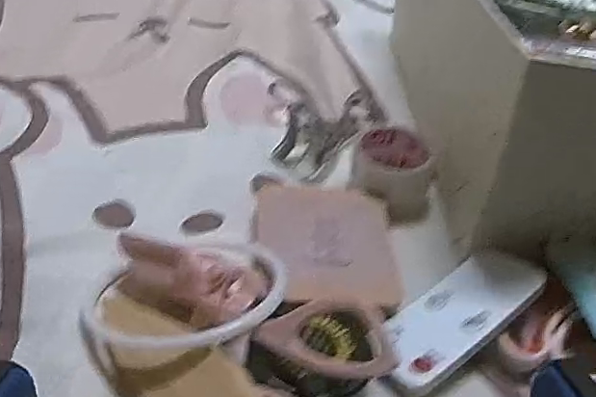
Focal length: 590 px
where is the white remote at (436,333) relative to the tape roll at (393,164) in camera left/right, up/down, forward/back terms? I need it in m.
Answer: right: 0.005m, down: 0.072m, back: 0.071m
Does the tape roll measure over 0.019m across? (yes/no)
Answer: yes
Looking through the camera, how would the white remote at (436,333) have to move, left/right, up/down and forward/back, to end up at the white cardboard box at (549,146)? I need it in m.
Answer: right: 0.048m, up: 0.076m, back: 0.003m
